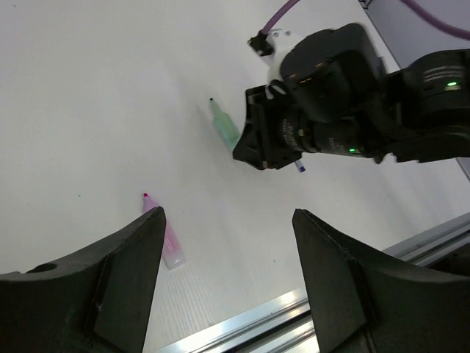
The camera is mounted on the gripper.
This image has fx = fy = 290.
1. For alignment with the pink pen at pixel (173, 257), what lateral step should the arm take in centimetres?
7.6 left
2. Approach-axis distance from fingertips to the pink pen at pixel (173, 257), please. Measure in centimetres.
7.4
3. With respect to the gripper, is the pale green pen at pixel (222, 123) located on the left or on the right?
left
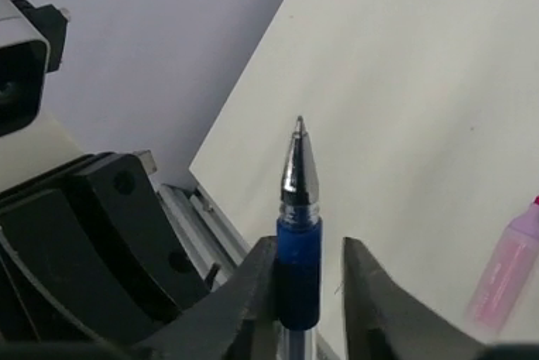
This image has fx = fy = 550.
4. For alignment with the pink pen at pixel (501, 283), what lateral step should the arm take in centimetres?
11.6 right
5. Approach-axis distance from fingertips to the pink pen at pixel (501, 283), please. Measure in centimetres.
8.9
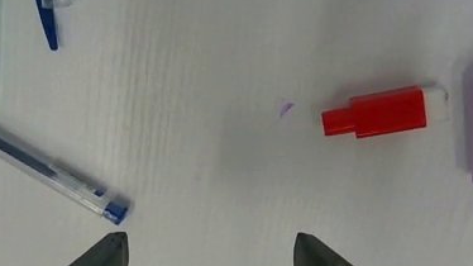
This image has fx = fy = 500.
6. For alignment with the blue pen at pixel (89, 194), what lateral step should the arm take in centimetres?
5.0 left
7. Approach-axis distance from fingertips to the blue pen at pixel (89, 194), please. Measure in centimetres.
4.7
